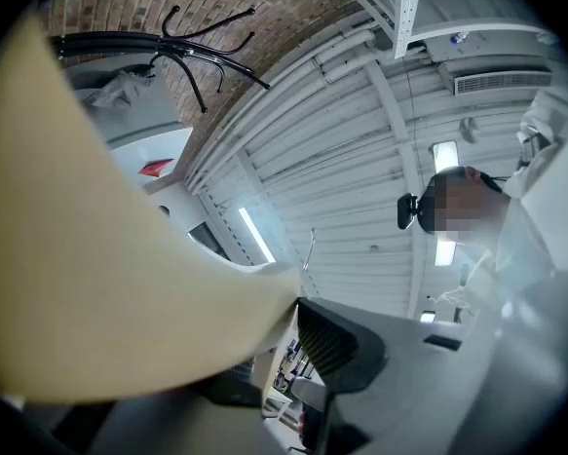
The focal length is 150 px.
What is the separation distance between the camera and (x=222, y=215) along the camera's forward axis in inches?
137.79

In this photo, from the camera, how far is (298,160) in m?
1.771

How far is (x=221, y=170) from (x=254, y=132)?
146.7 cm

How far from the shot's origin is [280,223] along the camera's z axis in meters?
2.514

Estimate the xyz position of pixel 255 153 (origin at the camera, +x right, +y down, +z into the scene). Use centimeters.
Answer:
(-41.6, -110.5, 202.4)

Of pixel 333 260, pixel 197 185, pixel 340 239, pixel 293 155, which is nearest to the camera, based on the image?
pixel 293 155

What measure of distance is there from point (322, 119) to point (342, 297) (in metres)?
3.142

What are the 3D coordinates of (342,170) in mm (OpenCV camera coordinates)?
(671, -644, 1561)

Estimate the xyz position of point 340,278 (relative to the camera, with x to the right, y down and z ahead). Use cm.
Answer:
(104.0, 93.4, 255.0)

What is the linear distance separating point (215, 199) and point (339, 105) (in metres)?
3.060

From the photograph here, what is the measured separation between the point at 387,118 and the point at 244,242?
360.8cm

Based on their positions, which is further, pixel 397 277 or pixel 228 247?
pixel 228 247

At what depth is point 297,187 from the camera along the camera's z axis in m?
1.989

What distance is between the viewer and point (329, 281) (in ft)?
9.014

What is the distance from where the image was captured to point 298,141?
1.628m

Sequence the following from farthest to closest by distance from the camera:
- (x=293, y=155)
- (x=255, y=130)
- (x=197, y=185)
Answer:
(x=197, y=185), (x=293, y=155), (x=255, y=130)

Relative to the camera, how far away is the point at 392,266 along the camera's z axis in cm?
186.1

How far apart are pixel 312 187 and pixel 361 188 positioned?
24.49 inches

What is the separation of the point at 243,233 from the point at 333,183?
8.002 feet

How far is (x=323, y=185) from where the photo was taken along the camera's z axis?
178.2 centimetres

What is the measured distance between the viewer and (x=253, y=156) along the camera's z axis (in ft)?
6.802

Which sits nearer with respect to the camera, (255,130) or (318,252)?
(255,130)
